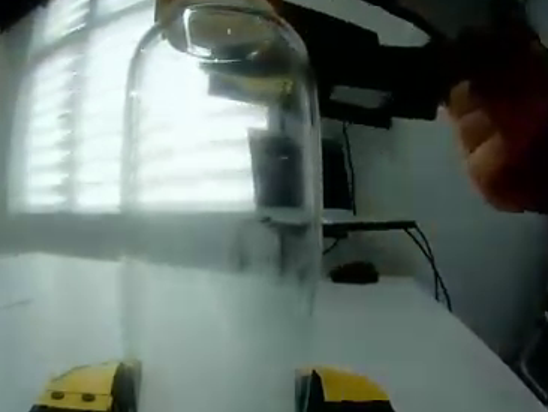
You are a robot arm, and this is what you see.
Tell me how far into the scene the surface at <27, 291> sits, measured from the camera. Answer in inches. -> 14.9 inches
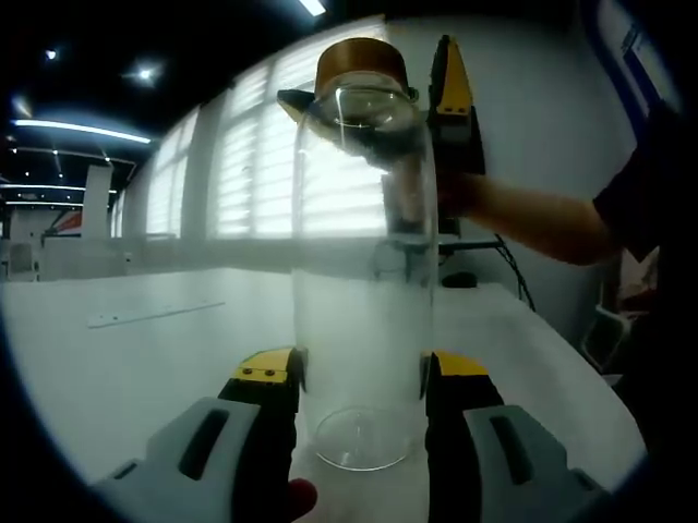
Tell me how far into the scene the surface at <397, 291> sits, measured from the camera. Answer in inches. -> 3.2 inches
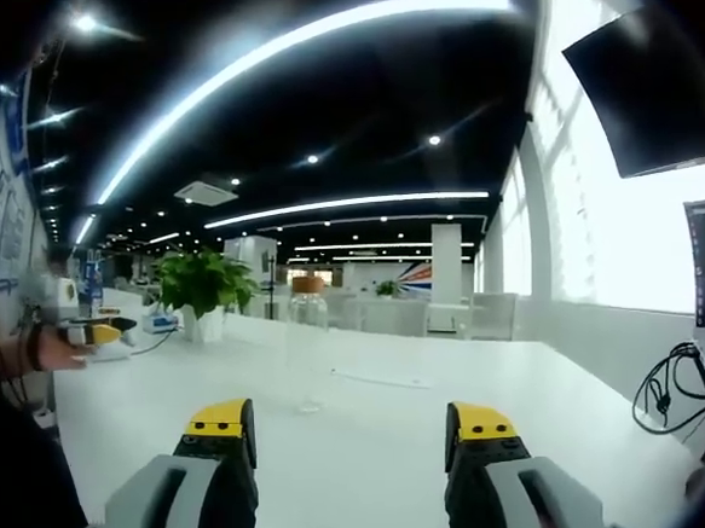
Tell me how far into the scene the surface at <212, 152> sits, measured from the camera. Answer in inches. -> 114.3 inches
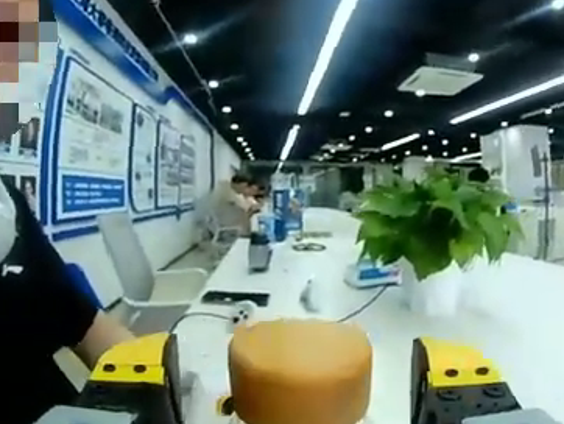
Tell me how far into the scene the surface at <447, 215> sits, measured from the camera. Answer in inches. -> 22.0 inches
